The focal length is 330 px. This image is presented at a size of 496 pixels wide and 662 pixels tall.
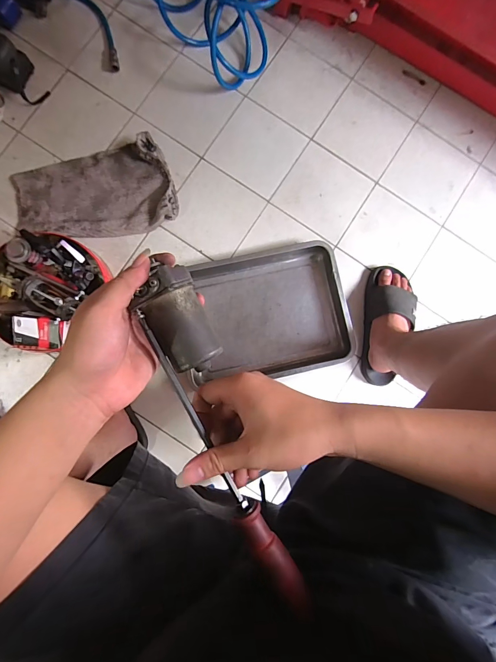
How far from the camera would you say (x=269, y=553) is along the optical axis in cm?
27.7

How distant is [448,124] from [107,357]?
104.0 centimetres

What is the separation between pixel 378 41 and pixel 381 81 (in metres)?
0.098

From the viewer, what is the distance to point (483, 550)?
1.033 ft

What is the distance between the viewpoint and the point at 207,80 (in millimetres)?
836

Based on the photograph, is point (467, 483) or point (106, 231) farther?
point (106, 231)

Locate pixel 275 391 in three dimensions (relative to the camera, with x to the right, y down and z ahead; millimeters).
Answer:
(22, 50, 277)

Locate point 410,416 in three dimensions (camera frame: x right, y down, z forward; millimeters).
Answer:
(128, 67, 261)

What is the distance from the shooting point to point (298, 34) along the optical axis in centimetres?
86.2

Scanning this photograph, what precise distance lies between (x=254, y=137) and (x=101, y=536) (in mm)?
854

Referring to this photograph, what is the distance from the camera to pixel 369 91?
34.10 inches

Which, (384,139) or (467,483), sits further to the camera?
(384,139)

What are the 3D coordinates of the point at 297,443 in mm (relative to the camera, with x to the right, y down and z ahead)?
(38, 86, 256)

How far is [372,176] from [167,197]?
1.683 feet

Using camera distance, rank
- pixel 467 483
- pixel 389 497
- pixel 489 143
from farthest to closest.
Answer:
pixel 489 143, pixel 389 497, pixel 467 483

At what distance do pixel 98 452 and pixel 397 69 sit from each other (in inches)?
44.59

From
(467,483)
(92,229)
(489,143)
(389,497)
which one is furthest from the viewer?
(489,143)

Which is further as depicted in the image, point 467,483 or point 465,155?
point 465,155

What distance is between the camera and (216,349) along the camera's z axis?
303 millimetres

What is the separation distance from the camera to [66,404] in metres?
0.243

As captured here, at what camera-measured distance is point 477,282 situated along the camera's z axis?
0.904m

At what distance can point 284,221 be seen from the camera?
81.9cm

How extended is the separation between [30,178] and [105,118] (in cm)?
23.4
